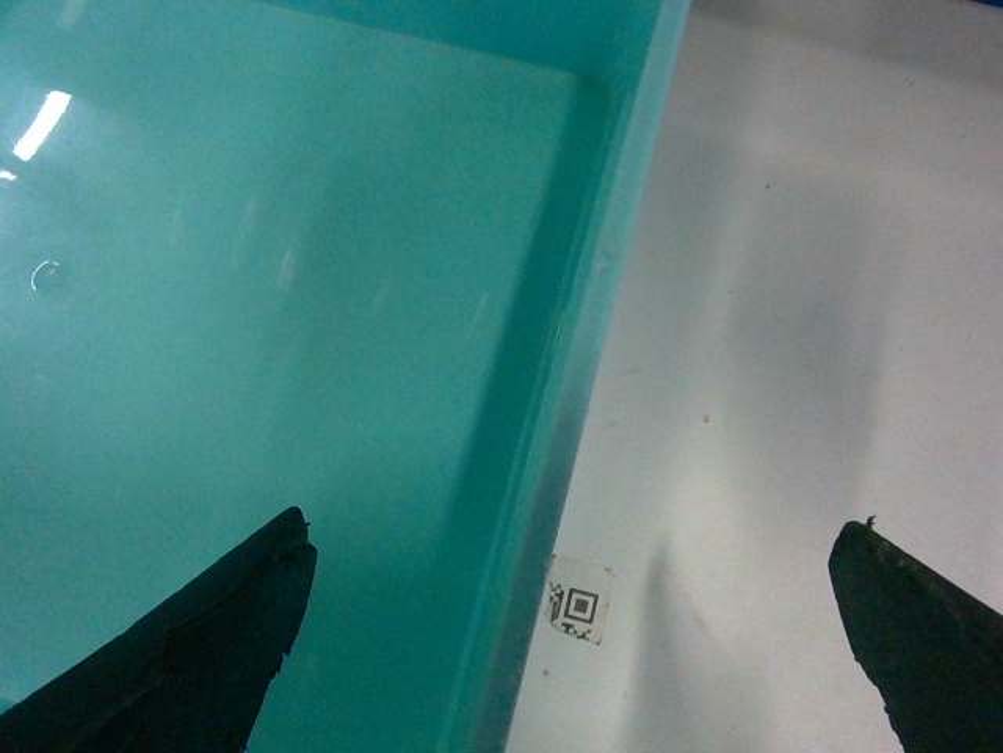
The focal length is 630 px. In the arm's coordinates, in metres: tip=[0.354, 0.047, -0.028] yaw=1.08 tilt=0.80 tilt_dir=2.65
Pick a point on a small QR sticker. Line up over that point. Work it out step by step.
Small QR sticker: at (577, 601)
Where the gripper would land: (550, 545)
Offset right in the image ≈ 0.007 m
Offset up in the image ≈ -0.013 m
Image right, in the arm's axes = (cos(yaw), sin(yaw)) = (cos(1.08), sin(1.08)) = (0.471, 0.882)
Image up, in the arm's axes = (-sin(yaw), cos(yaw)) = (-0.882, 0.471)
Move = offset right × image right + offset up × image up = 0.007 × (0.471, 0.882) + (-0.013) × (-0.882, 0.471) = (0.015, 0.000) m
Goal = tip + move = (0.354, 0.047) + (0.015, 0.000) = (0.369, 0.047) m
Length of the move = √(0.015² + 0.000²) = 0.015 m
Lined up already (within 0.02 m)? 0.015 < 0.02, so yes
